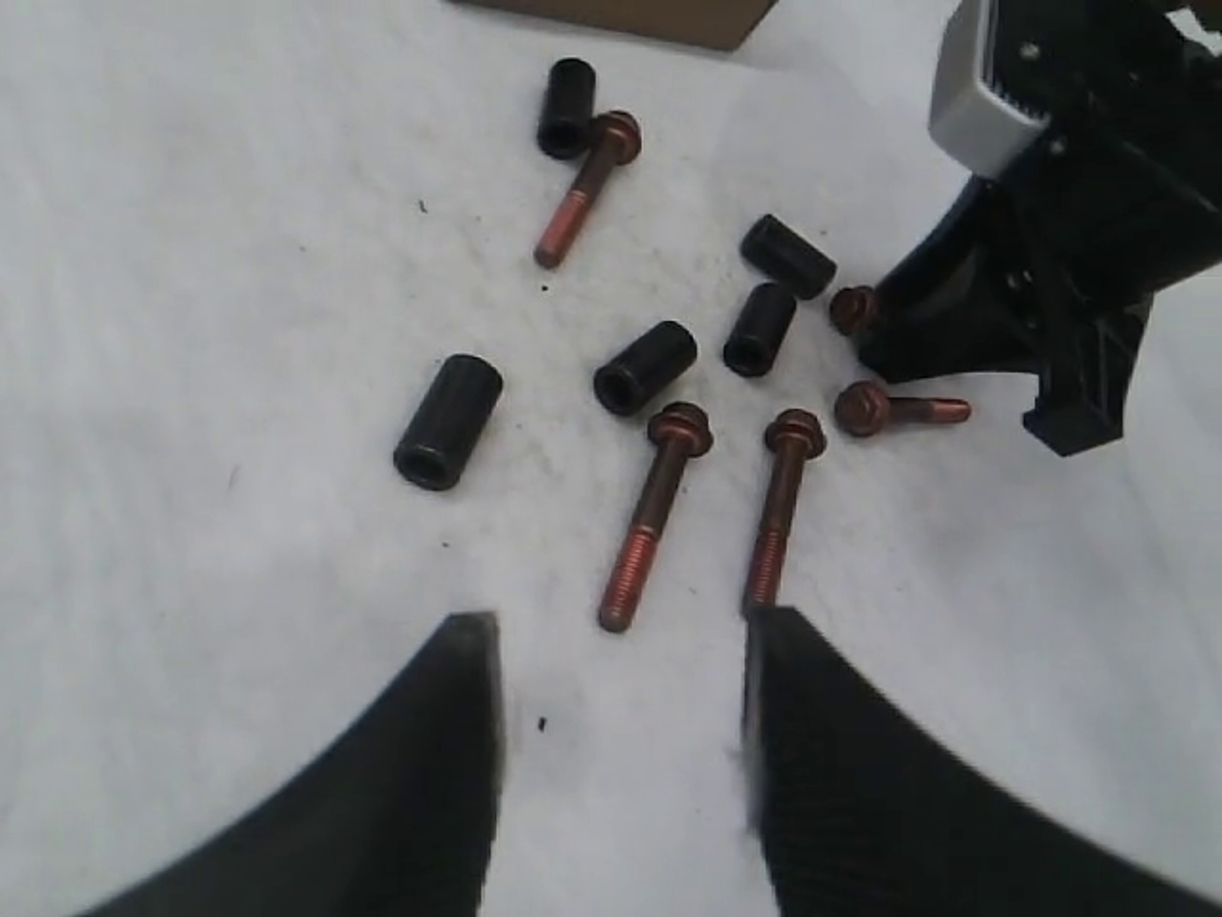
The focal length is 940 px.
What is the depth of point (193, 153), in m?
0.250
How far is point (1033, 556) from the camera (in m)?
0.362
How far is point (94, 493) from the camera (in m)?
0.198
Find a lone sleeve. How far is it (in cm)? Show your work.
Pixel: (449, 423)
Endpoints: (416, 485), (480, 357)
Span in pixels = √((480 − 416)² + (485 − 357)²) = 143 px
True span ≈ 3.7 cm
Depth = focal length × true span / span in pixels = 940 × 3.7 / 143 = 24.3 cm
